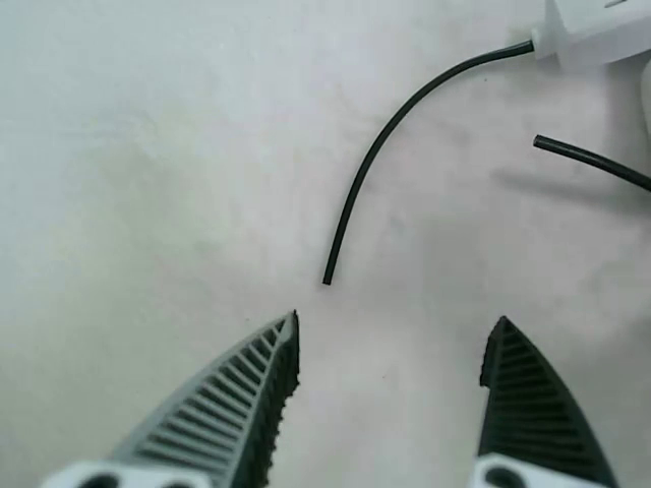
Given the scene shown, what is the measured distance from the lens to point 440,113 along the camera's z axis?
0.182 meters

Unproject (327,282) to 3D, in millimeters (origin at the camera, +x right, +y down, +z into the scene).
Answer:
(1, 14, 174)

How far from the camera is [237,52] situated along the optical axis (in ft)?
0.673

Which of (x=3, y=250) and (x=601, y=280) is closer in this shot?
(x=601, y=280)

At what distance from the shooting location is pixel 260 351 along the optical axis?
110mm

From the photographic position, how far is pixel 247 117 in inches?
7.78

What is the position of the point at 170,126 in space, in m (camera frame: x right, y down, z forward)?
(-0.069, -0.053, 0.204)

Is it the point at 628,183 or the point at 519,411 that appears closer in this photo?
the point at 519,411

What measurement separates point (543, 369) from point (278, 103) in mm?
145

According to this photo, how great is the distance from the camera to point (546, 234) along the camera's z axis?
166 millimetres

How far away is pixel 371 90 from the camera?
7.46 inches

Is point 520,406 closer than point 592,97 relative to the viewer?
Yes

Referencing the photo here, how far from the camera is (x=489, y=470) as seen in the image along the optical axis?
0.077m

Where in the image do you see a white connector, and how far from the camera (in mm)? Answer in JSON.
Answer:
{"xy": [600, 39], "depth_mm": 158}

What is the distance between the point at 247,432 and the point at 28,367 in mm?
155

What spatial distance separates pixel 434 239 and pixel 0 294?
7.42 inches

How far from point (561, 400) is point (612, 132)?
11.7 cm

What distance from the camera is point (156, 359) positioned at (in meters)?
0.184
